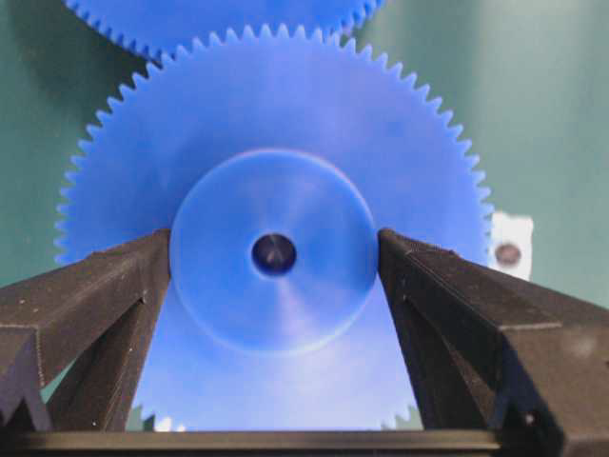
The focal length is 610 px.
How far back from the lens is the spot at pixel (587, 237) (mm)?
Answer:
258 mm
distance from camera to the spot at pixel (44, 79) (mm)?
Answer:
252 mm
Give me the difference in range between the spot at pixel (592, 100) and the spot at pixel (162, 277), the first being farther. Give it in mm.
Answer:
91 mm
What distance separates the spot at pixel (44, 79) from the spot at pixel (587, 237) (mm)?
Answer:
239 mm
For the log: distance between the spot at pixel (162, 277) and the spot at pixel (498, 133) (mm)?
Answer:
160 mm
